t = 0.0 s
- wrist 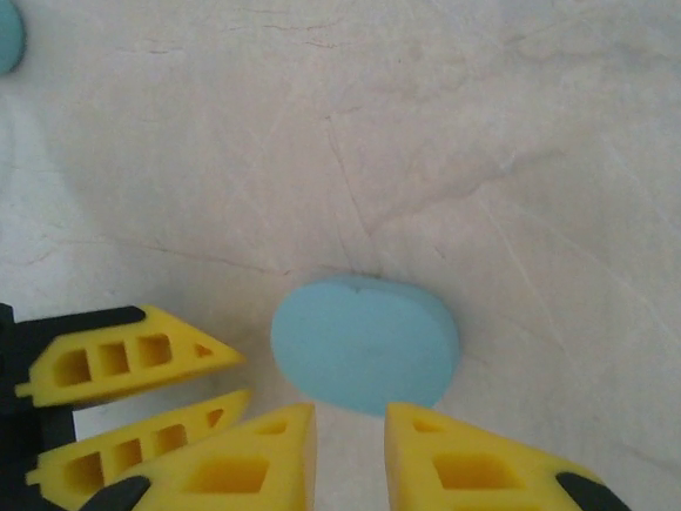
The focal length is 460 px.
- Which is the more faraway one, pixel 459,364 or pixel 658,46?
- Pixel 459,364
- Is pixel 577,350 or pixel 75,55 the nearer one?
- Pixel 577,350
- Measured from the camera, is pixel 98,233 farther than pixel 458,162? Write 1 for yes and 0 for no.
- 1
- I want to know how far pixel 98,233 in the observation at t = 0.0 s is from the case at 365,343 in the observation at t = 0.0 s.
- Approx. 5.7 inches
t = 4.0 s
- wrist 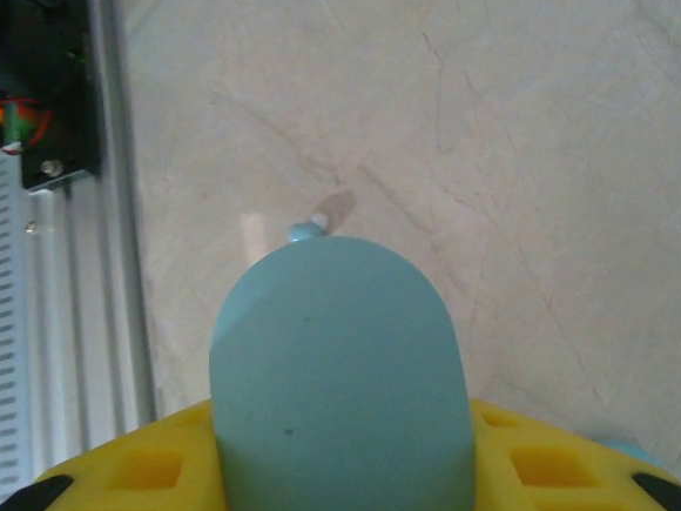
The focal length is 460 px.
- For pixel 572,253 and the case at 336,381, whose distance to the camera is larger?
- Pixel 572,253
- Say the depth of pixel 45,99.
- Approx. 14.1 inches
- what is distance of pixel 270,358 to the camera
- Approx. 2.8 inches
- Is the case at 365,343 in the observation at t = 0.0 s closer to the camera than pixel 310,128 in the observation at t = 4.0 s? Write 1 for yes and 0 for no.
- 1
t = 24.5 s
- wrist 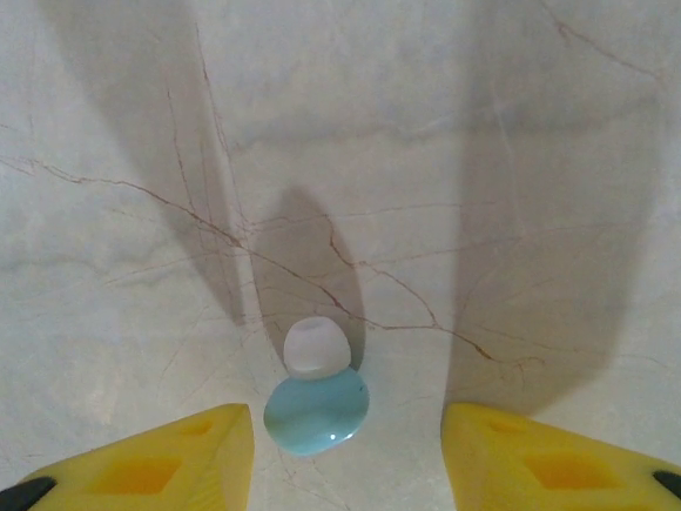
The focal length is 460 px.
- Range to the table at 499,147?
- Approx. 2.7 inches
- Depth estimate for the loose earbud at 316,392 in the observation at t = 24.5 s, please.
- Approx. 3.4 inches
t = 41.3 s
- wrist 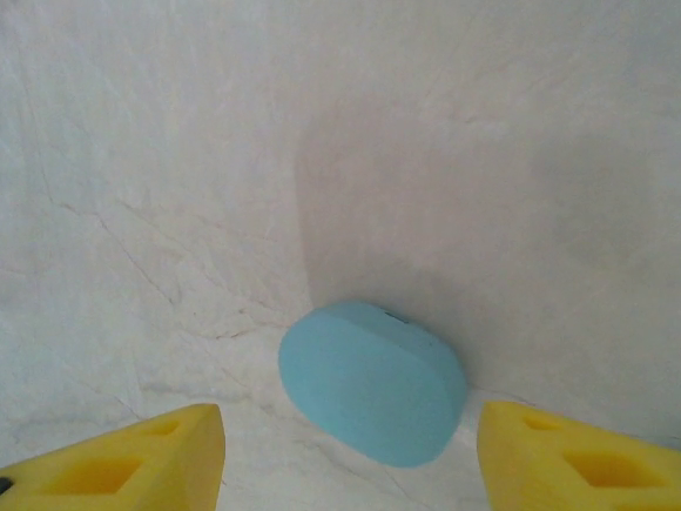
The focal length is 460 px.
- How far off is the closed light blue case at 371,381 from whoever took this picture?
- Approx. 5.3 inches
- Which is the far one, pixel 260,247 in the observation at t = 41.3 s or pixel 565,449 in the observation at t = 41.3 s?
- Pixel 260,247 in the observation at t = 41.3 s
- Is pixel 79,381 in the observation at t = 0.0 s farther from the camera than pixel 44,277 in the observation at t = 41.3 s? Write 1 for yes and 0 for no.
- 0
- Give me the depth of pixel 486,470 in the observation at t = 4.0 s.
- Approx. 2.6 inches
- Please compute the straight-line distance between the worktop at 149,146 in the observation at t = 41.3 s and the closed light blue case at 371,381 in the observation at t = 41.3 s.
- Approx. 5.4 inches
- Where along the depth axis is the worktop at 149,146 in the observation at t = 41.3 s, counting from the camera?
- Approx. 7.7 inches
